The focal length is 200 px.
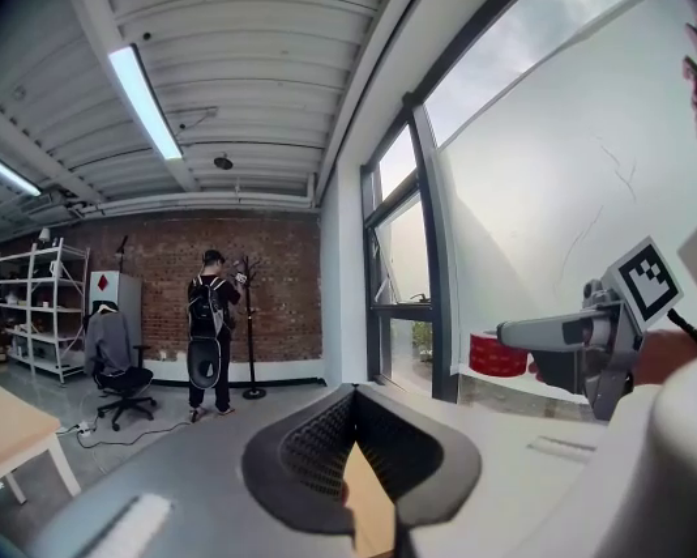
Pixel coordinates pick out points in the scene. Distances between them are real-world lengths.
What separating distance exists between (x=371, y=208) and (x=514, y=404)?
190.4 centimetres

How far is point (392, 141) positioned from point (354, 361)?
6.651 feet

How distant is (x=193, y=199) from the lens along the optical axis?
213.9cm

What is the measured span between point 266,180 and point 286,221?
0.674 metres

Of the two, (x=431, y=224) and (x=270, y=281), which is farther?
(x=270, y=281)

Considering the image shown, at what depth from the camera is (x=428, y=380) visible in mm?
1253

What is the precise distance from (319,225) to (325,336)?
1.672 metres

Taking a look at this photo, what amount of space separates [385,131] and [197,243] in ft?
9.026

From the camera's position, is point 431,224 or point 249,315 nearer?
point 431,224

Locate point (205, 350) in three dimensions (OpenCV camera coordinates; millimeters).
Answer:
(-1259, 618, 1454)

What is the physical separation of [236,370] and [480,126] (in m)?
3.393

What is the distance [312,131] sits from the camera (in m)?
1.811

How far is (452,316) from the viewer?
2.989 feet

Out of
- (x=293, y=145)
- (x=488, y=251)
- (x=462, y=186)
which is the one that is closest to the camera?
(x=488, y=251)

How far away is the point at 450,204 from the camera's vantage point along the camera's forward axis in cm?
97.9

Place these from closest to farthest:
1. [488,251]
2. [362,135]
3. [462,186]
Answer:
[488,251] < [462,186] < [362,135]

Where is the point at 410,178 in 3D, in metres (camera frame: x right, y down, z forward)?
(0.416, -0.686, 1.226)

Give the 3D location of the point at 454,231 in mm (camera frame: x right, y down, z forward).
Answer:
(565, -255, 962)

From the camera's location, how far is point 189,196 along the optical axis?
2069 millimetres

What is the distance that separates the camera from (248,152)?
201.3 cm

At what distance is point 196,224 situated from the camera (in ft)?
8.008

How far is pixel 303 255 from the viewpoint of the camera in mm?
2865

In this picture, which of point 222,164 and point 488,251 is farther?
point 222,164
